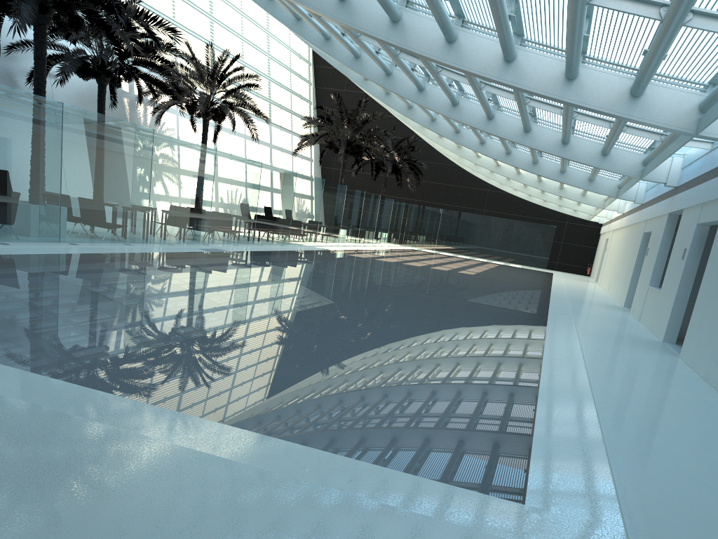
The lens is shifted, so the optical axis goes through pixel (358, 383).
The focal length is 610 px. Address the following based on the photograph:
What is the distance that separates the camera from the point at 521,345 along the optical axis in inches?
363

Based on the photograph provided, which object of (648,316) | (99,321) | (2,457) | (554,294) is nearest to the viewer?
(2,457)

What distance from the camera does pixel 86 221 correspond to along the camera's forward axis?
12964 mm

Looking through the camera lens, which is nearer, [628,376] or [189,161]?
[628,376]

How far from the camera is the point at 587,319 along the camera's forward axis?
1377cm

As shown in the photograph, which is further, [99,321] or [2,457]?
[99,321]

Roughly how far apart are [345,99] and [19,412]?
41280 mm

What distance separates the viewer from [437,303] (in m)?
12.7

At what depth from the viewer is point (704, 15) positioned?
6010 mm

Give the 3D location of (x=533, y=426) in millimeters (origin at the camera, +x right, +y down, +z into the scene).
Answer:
(1496, 369, 5248)

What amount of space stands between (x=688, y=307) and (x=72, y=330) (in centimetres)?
1170

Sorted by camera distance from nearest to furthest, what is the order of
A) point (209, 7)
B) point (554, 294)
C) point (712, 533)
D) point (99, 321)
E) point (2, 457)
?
point (2, 457), point (712, 533), point (99, 321), point (554, 294), point (209, 7)

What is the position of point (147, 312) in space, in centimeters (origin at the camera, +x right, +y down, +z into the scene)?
(-254, -85, 733)

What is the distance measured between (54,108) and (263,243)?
9.83 m

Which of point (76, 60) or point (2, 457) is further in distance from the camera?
point (76, 60)

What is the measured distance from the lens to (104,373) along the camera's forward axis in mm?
4847

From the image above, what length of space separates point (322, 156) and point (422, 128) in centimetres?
599

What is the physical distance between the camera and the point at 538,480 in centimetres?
405

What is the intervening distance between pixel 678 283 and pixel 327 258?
36.3ft

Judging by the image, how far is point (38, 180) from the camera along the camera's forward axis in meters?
11.6

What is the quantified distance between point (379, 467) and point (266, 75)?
116 feet

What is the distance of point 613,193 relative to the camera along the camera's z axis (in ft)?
65.7

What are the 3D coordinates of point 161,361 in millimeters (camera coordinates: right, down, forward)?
(-1750, -197, 5420)
